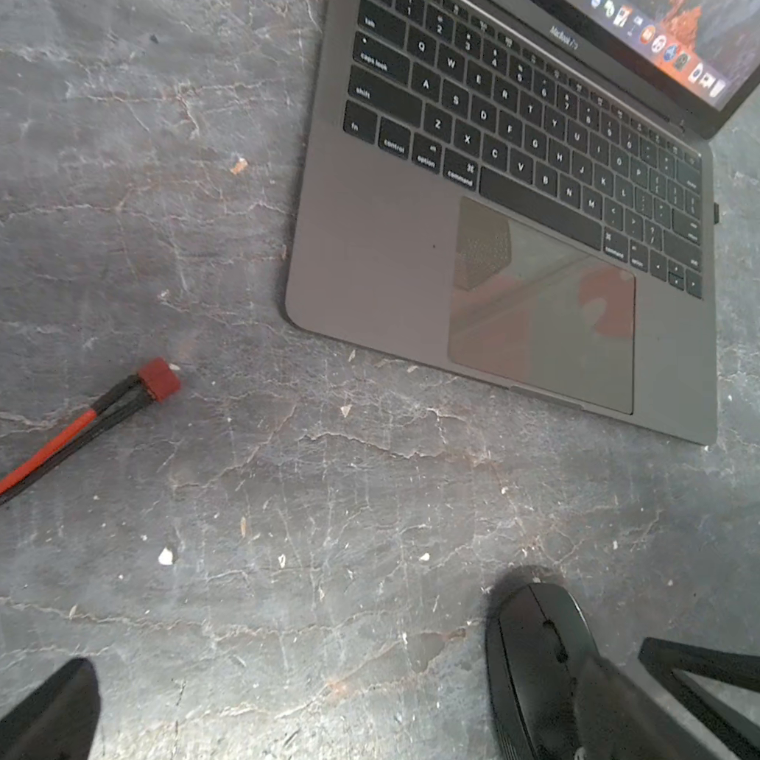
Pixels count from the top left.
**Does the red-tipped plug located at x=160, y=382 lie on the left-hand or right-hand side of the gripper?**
Left

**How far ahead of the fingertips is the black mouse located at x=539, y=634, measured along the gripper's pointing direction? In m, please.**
0.102 m

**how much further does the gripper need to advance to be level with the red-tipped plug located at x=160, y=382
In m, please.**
0.106 m

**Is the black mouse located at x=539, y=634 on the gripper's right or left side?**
Right

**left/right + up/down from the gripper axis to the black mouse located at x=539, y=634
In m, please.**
0.099 m to the right, 0.108 m down

